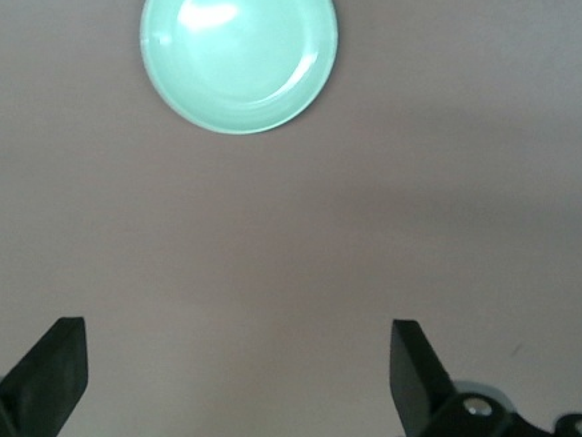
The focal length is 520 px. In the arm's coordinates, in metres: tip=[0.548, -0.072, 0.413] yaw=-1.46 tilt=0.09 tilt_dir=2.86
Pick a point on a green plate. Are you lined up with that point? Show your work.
Green plate: pixel (237, 35)
Going straight down, the gripper lands at: (273, 146)
Gap right in the picture ≈ -0.036 m
Gap up in the picture ≈ 0.122 m
Picture right, in the arm's axes = (cos(yaw), sin(yaw)) = (cos(-1.46), sin(-1.46)) = (0.111, -0.994)
Picture up, in the arm's axes = (-sin(yaw), cos(yaw)) = (0.994, 0.111)
Move = gap right · picture right + gap up · picture up = -0.036 · (0.111, -0.994) + 0.122 · (0.994, 0.111) = (0.117, 0.049) m
Goal = tip + move = (0.548, -0.072) + (0.117, 0.049) = (0.665, -0.023) m
Length of the move = √(0.117² + 0.049²) = 0.127 m
Lined up (within 0.02 m)? 0.127 ≥ 0.02, so no
